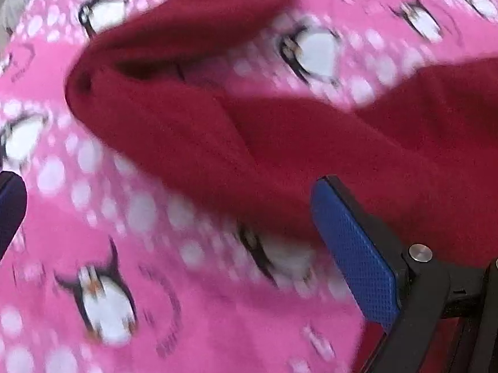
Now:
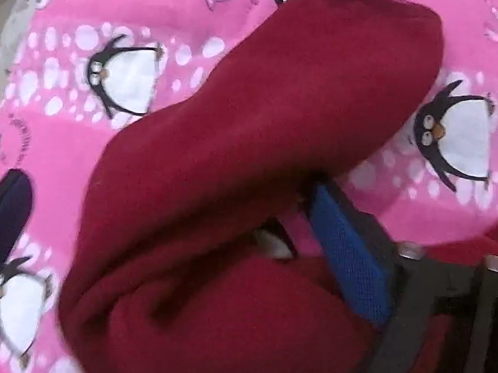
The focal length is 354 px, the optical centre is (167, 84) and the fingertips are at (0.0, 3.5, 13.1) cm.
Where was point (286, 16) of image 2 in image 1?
out of view
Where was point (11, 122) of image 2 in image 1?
[20, 45]
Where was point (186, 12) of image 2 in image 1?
out of view
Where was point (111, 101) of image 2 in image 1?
[93, 31]
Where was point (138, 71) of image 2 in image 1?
[112, 13]
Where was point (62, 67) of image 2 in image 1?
[61, 11]
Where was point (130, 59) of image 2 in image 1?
[108, 5]
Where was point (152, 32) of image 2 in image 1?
out of view
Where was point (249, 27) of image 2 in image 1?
out of view
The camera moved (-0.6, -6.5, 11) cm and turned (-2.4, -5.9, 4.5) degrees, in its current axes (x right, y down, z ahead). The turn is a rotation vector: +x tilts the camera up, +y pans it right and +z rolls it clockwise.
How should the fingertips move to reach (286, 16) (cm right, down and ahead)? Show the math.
In image 1: out of view, so can't triangulate
Estimated depth ≈ 14.5 cm
Right of the camera ≈ 5.1 cm
Down from the camera ≈ -2.9 cm
From the fingertips = (right, down, depth) - fingertips = (5.1, -2.9, 14.5) - (0.0, 3.5, 13.1) = (5.1, -6.4, 1.4) cm
Between the fingers? no
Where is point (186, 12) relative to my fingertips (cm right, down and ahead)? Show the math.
In image 1: out of view, so can't triangulate
Estimated depth ≈ 18.8 cm
Right of the camera = (x - centre x) * depth / focal length = (186 - 167) * 18.8 / 354 = 1.0 cm
Down from the camera = (y - centre y) * depth / focal length = (12 - 84) * 18.8 / 354 = -3.8 cm
From the fingertips = (right, down, depth) - fingertips = (1.0, -3.8, 18.8) - (0.0, 3.5, 13.1) = (1.0, -7.3, 5.7) cm
Between the fingers? no
